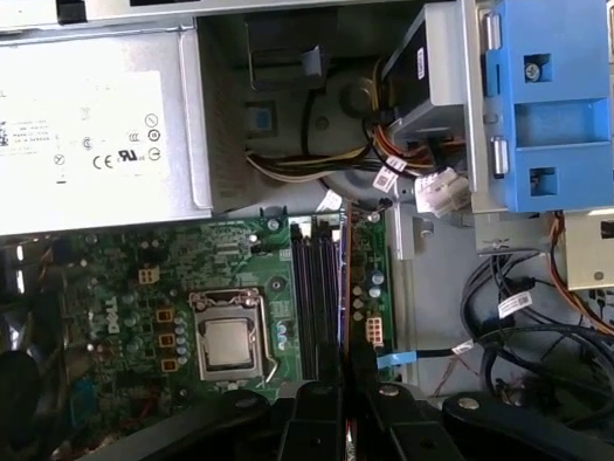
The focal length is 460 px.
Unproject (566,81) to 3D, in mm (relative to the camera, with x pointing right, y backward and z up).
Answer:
(99, -173, 57)

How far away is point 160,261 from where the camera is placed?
1.100ft

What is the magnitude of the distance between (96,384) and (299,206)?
0.657 ft

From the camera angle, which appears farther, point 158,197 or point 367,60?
point 367,60

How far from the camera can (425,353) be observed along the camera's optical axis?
33.3cm

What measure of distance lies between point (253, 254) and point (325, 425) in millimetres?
239

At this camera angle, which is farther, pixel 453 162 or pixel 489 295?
pixel 489 295

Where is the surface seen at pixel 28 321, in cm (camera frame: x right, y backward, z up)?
(-15.5, -25.7, -5.0)

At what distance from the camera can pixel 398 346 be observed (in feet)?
1.152

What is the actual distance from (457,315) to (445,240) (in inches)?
2.33

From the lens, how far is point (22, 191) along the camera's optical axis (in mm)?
188

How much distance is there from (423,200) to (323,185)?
0.119 m

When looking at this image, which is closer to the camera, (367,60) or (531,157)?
(531,157)

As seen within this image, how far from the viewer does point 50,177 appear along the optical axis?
0.187 m

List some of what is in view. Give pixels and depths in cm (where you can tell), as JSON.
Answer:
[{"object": "green motherboard", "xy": [168, 281], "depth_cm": 33.7}, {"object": "ram", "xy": [345, 282]}]

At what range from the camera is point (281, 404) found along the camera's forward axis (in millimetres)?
116

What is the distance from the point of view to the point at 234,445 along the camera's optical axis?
101 millimetres

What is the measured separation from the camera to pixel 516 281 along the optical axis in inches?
13.74
